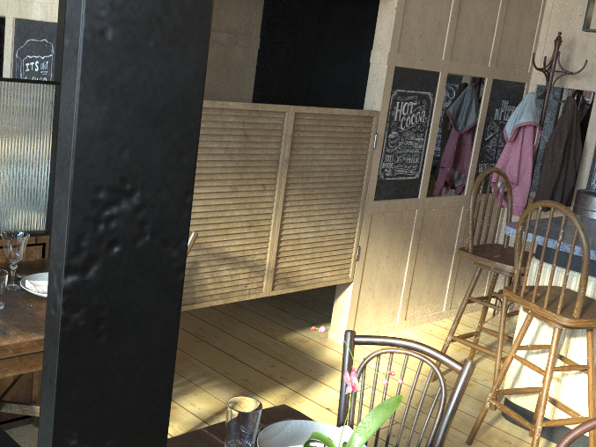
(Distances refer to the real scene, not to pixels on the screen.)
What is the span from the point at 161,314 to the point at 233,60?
4.72m

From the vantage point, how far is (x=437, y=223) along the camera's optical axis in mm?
5042

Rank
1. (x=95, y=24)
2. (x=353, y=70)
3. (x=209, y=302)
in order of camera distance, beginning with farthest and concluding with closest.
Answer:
(x=353, y=70) > (x=209, y=302) > (x=95, y=24)

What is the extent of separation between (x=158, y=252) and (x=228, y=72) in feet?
15.4

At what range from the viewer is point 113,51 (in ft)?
0.80

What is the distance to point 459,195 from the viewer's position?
5.14 meters

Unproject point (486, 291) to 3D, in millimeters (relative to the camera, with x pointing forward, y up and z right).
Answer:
(5714, -498, 1373)

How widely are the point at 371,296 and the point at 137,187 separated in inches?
178

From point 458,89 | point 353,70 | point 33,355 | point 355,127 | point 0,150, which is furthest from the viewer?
point 353,70

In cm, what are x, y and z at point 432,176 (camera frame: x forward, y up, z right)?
(487, 29, 84)

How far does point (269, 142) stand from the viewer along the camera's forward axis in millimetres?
3812

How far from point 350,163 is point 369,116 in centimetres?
28

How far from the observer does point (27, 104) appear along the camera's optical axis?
9.52 feet

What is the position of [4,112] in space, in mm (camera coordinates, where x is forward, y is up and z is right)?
(2844, 414, -1090)

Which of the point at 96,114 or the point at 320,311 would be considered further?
the point at 320,311

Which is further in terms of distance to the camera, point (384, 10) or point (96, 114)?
point (384, 10)

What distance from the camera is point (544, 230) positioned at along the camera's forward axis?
3750 millimetres

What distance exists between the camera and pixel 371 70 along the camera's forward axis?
4.37 meters

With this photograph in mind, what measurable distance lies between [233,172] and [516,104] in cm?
253

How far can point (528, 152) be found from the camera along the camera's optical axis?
5.04m

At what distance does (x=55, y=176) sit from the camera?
250mm

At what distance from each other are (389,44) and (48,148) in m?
2.06
